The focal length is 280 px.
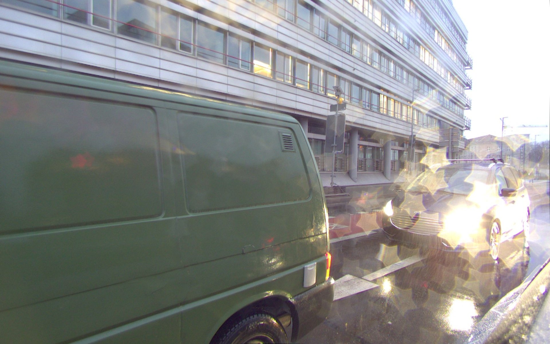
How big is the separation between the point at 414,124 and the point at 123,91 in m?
29.6

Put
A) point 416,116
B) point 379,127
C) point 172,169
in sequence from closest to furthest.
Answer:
point 172,169, point 379,127, point 416,116

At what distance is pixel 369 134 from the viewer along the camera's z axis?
24.2 metres

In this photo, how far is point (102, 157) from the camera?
4.04 ft

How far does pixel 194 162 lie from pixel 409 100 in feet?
98.6

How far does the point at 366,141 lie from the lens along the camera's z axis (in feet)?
76.8

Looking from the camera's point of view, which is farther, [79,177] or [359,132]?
[359,132]

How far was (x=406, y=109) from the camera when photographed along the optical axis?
27.3 metres

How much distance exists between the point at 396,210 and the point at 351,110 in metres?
15.3

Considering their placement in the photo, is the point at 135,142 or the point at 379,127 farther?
the point at 379,127

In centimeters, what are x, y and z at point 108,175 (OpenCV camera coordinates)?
(-64, 3, 112)

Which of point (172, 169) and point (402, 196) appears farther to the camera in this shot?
point (402, 196)

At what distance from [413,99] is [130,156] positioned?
3080 centimetres

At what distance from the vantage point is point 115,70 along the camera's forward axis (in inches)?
49.7

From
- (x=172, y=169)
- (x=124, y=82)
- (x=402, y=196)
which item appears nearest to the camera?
(x=172, y=169)

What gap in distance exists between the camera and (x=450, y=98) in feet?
120

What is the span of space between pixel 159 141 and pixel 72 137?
1.04ft

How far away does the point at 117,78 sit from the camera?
1.35 meters

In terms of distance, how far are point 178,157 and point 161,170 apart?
10 centimetres

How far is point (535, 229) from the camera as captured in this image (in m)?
7.42

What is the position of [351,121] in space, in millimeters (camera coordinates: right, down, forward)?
(5579, -3200, 19838)

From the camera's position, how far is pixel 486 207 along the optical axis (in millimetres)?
4730

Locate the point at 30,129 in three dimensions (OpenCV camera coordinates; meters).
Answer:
(-0.85, -0.13, 1.00)
